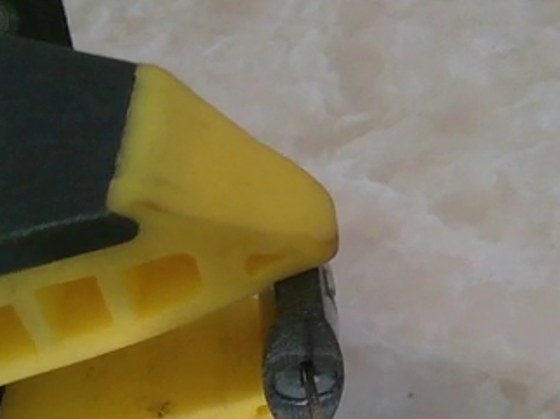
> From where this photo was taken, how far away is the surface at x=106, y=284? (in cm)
9.2 cm.
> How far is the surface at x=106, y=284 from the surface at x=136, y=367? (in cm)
3.8 cm.
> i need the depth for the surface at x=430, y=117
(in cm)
29.6 cm.
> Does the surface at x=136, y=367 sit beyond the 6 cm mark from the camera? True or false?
True.
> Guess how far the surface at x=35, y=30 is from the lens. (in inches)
6.9 in.
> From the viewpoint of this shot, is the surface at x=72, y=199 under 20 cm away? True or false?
True.
